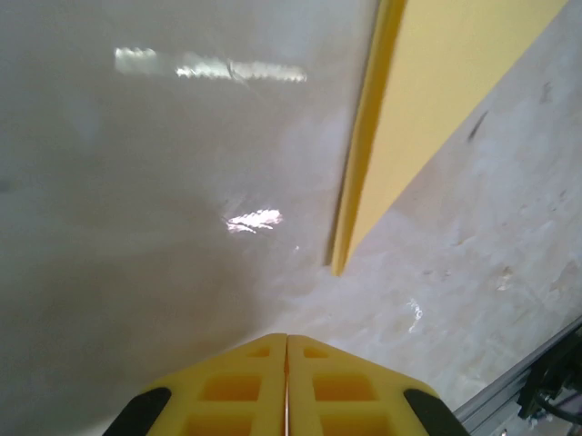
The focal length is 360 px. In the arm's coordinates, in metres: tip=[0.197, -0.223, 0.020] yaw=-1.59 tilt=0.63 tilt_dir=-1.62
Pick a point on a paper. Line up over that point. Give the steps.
Paper: at (446, 109)
Spot straight below the gripper: (263, 324)
Offset right in the image ≈ 0.067 m
Offset up in the image ≈ 0.054 m
Image right, in the arm's axes = (cos(yaw), sin(yaw)) = (cos(-1.59), sin(-1.59)) = (-0.019, -1.000)
Image up, in the arm's axes = (-sin(yaw), cos(yaw)) = (1.000, -0.019)
Move = offset right * image right + offset up * image up = 0.067 * (-0.019, -1.000) + 0.054 * (1.000, -0.019) = (0.053, -0.068) m
New position = tip + move = (0.197, -0.223) + (0.053, -0.068) = (0.250, -0.291) m
Distance to move = sqrt(0.053^2 + (-0.068)^2) = 0.086 m
Lined up to begin with (within 0.02 m)? 0.086 >= 0.02, so no
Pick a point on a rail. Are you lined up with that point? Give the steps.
Rail: at (497, 397)
Spot straight below the gripper: (263, 324)
Offset right in the image ≈ 0.212 m
Offset up in the image ≈ -0.184 m
Image right, in the arm's axes = (cos(yaw), sin(yaw)) = (cos(-1.59), sin(-1.59)) = (-0.019, -1.000)
Image up, in the arm's axes = (-sin(yaw), cos(yaw)) = (1.000, -0.019)
Move = offset right * image right + offset up * image up = 0.212 * (-0.019, -1.000) + (-0.184) * (1.000, -0.019) = (-0.188, -0.209) m
New position = tip + move = (0.197, -0.223) + (-0.188, -0.209) = (0.009, -0.432) m
Distance to move = sqrt((-0.188)^2 + (-0.209)^2) = 0.281 m
Lined up (within 0.02 m)? 0.281 >= 0.02, so no
